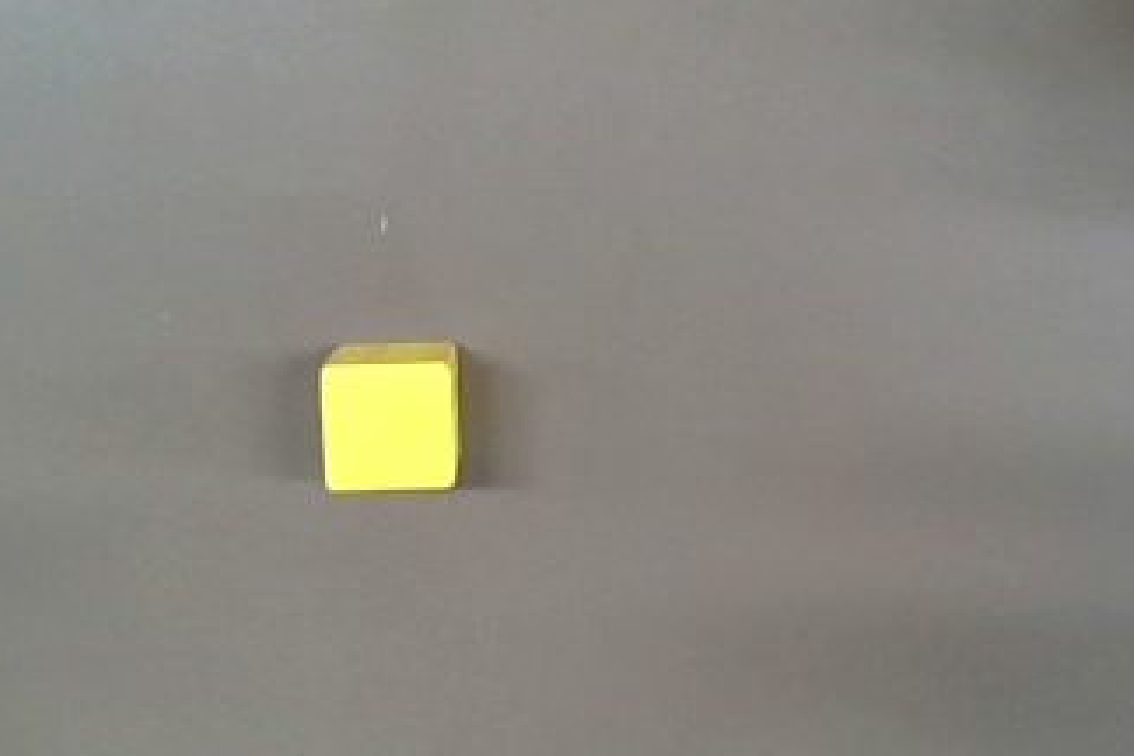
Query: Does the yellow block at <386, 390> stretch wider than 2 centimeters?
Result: yes
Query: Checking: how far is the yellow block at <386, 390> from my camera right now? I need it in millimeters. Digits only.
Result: 512
